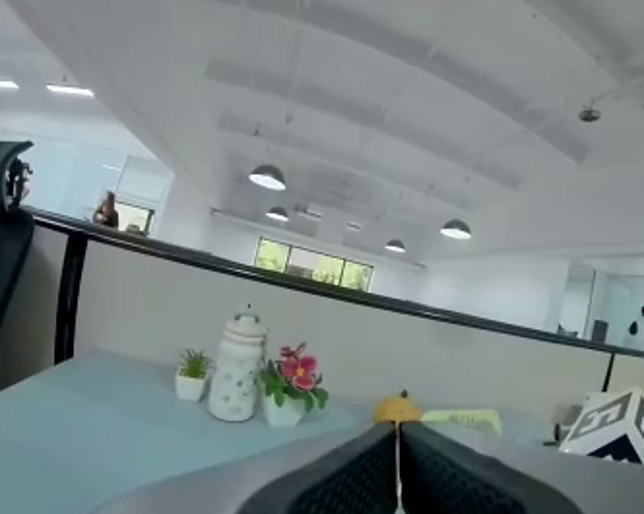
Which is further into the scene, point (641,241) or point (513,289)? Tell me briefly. Farther: point (513,289)
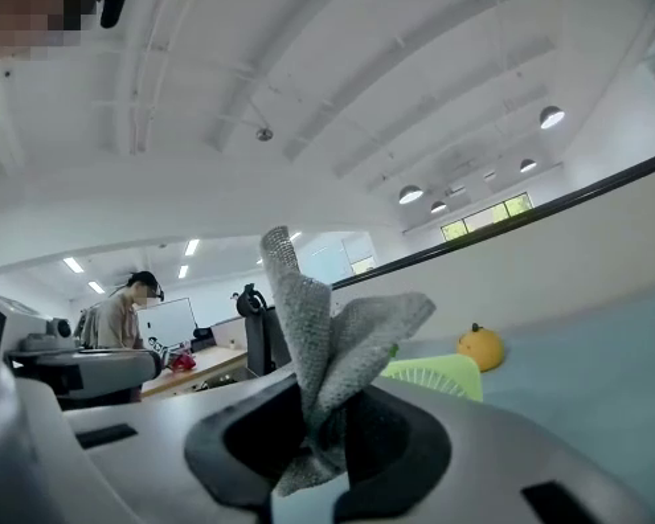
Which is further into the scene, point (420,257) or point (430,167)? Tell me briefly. Farther: point (430,167)
